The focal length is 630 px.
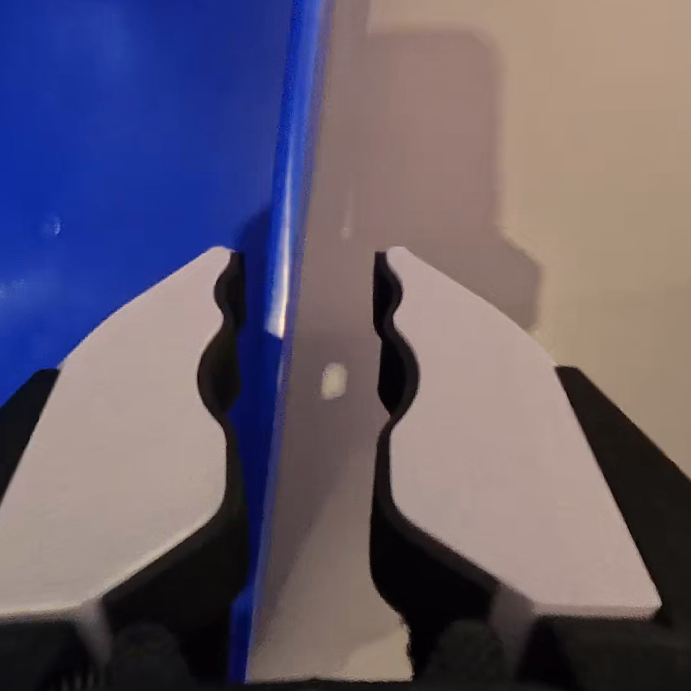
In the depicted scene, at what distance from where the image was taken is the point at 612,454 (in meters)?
0.084

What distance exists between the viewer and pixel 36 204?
0.715 ft

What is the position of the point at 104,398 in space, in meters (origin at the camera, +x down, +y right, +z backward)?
(0.007, -0.034, -0.089)

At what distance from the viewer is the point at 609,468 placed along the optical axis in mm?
82

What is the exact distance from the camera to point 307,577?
0.238 m

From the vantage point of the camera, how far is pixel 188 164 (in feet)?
0.691

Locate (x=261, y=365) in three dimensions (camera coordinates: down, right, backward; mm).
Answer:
(3, -17, -127)

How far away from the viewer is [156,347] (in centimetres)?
9.8

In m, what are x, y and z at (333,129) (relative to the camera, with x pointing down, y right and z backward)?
(-0.074, -0.005, -0.208)

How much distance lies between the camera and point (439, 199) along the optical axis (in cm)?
20.9

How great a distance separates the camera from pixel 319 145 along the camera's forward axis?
20.9 cm

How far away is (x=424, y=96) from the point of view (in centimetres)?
20.3
